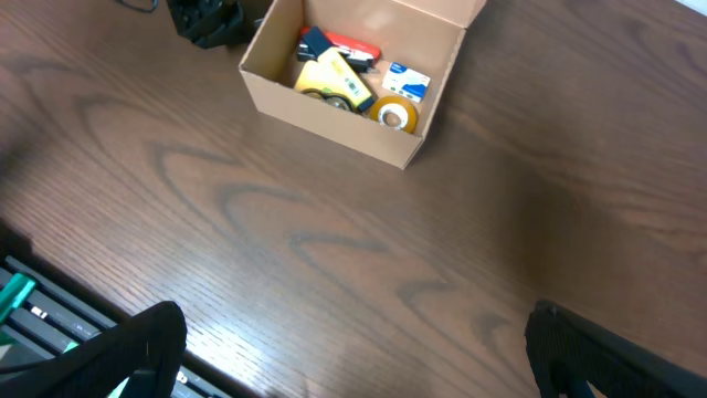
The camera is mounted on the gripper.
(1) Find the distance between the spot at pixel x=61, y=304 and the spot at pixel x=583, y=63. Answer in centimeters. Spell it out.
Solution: sixty-nine centimetres
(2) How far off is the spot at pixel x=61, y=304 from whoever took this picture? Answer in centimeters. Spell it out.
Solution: thirty-six centimetres
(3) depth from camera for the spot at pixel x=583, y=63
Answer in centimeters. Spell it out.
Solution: forty-eight centimetres
